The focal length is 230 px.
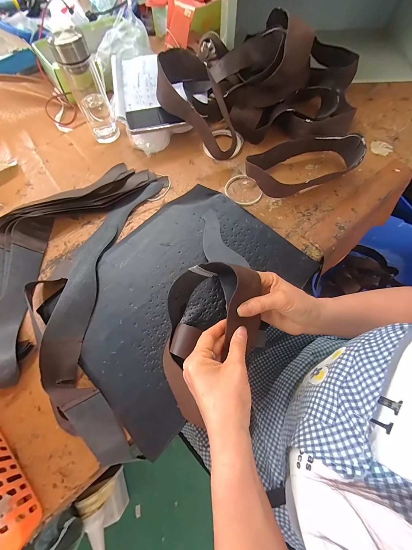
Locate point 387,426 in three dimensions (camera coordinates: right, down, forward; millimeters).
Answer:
(160, 133, 199)

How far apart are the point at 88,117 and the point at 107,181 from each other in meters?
0.17

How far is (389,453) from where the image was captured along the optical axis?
0.18 meters

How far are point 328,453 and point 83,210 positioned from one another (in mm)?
552

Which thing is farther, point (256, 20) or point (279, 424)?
point (256, 20)

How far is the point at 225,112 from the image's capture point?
49.5 cm

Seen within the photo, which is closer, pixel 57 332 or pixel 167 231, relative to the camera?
pixel 57 332

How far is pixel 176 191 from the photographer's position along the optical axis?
52.2 cm

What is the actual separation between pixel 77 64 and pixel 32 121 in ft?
1.05

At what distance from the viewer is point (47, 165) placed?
21.88 inches

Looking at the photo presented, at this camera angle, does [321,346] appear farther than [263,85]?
No

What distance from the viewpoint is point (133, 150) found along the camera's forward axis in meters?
0.57

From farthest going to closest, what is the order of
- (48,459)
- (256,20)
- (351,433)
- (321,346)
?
(256,20) → (321,346) → (48,459) → (351,433)

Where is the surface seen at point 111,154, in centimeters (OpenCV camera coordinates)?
(-23.6, -30.1, 56.5)

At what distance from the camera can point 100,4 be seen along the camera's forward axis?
0.82 meters

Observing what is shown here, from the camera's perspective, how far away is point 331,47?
0.62 m

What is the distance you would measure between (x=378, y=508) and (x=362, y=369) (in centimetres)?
10.7

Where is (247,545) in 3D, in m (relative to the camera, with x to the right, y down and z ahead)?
(0.037, 0.239, 0.200)

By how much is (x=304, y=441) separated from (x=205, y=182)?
1.623ft

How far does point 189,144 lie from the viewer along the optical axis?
57.1cm

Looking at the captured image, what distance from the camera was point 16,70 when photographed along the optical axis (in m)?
0.66

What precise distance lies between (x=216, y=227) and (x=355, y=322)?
276 millimetres

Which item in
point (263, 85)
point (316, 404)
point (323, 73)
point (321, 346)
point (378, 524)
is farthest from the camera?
point (323, 73)
